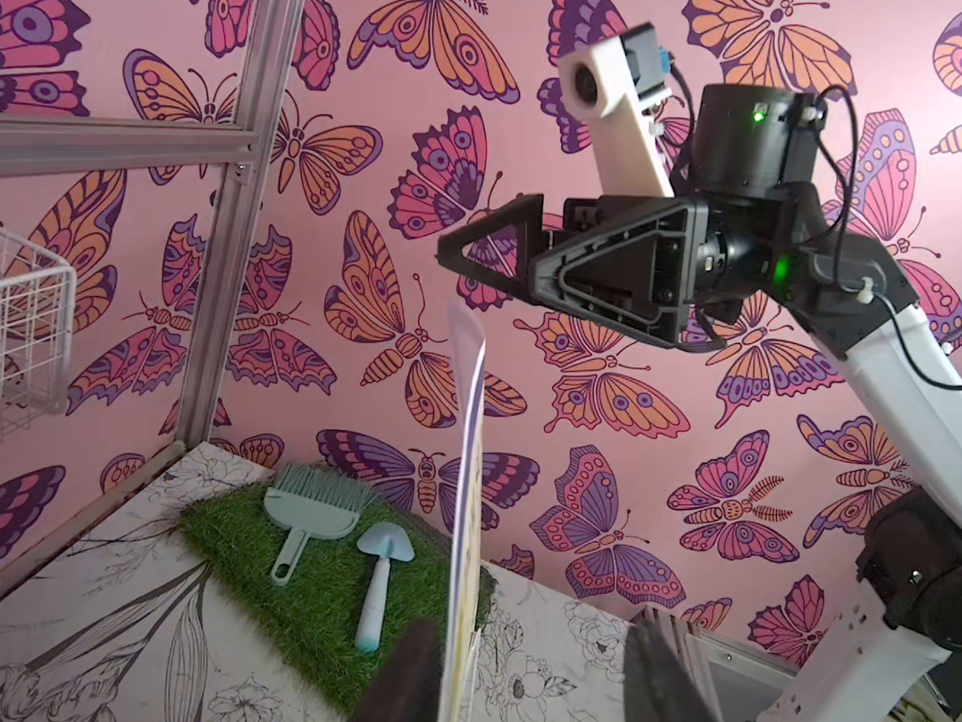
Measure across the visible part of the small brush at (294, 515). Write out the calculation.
Actual span ≈ 9.8 cm
Edge pixels: (265, 495), (328, 539)
Apparent span = √((328 − 265)² + (539 − 495)²) = 77 px
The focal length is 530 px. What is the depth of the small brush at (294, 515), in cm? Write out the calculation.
Depth = focal length × actual span / apparent span = 530 × 9.8 / 77 = 67.5 cm
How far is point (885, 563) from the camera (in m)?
0.415
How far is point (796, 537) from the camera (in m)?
0.769
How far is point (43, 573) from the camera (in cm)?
52.2
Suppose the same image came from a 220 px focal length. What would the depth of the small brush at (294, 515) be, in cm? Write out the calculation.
Depth = focal length × actual span / apparent span = 220 × 9.8 / 77 = 28.0 cm
